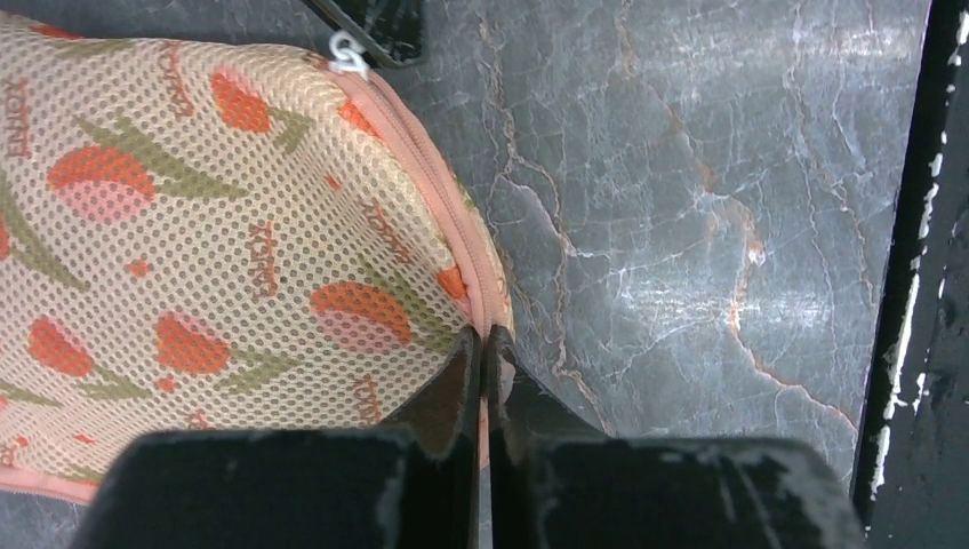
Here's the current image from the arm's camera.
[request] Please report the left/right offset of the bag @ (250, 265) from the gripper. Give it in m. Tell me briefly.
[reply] For the bag @ (250, 265): 0.069 m to the left.
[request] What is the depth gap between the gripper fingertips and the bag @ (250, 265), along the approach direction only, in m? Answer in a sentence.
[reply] The bag @ (250, 265) is 0.014 m ahead.
